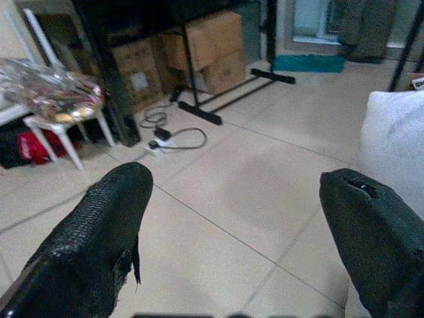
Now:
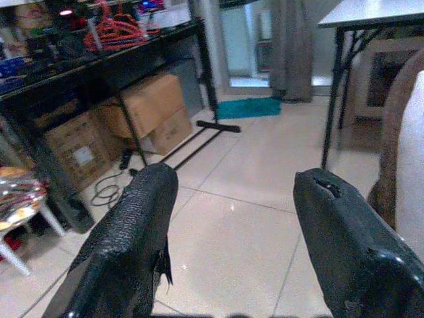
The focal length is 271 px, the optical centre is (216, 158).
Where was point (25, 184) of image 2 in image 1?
[89, 86]
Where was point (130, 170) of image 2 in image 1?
[180, 103]
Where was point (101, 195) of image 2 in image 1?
[149, 119]
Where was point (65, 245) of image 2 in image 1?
[115, 154]
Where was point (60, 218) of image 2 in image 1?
[113, 130]
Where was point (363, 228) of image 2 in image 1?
on the gripper
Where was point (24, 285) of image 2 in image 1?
[77, 177]
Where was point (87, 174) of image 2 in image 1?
[139, 99]
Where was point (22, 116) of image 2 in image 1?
[94, 19]
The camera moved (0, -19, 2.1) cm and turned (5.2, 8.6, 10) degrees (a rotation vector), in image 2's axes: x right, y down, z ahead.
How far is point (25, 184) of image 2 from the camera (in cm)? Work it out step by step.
Same point in image 1: (89, 86)
Lens distortion: small
With the camera's turn undone = (89, 86) rotated by (-5.2, -8.6, -10) degrees = (29, 135)
Disparity in y = 135 - 184 = -49 px
Pixels from centre = 135 - 158 = -23 px
Depth = (focal length · move down - pixels from centre · move ahead) / disparity = (271 · (-19) - (-23) · 2.1) / (-49) = (-5149 - (-48.3)) / (-49) = -5100.7 / (-49) = 104.1 cm
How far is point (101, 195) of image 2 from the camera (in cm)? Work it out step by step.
Same point in image 1: (149, 119)
Lens distortion: small
With the camera's turn undone = (149, 119) rotated by (-5.2, -8.6, -10) degrees = (101, 159)
Disparity in y = 159 - 195 = -36 px
Pixels from centre = 159 - 158 = 1 px
Depth = (focal length · move down - pixels from centre · move ahead) / disparity = (271 · (-19) - 1 · 2.1) / (-36) = (-5149 - 2.1) / (-36) = -5151.1 / (-36) = 143.1 cm
